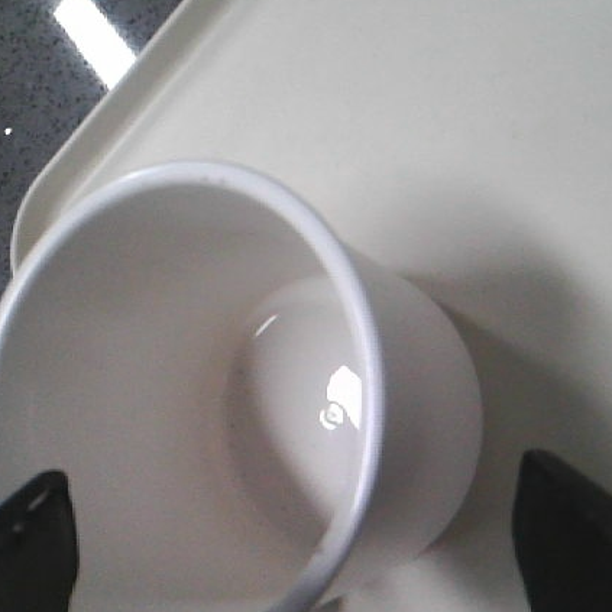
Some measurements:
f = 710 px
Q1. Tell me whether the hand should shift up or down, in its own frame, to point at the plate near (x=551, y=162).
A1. In the gripper's frame, pointing straight at the plate near (x=551, y=162) requires the gripper to move up.

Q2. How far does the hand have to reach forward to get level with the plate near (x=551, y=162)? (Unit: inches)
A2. 3.8 in ahead.

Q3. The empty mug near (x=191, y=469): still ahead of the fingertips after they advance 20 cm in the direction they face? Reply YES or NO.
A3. NO.

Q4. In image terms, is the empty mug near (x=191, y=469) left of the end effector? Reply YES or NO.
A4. YES.

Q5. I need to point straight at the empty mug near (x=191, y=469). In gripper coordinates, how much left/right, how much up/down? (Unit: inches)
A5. The gripper should go 1.2 in left and 1.6 in down.

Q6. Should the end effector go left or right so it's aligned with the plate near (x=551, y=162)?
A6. Right, I think.

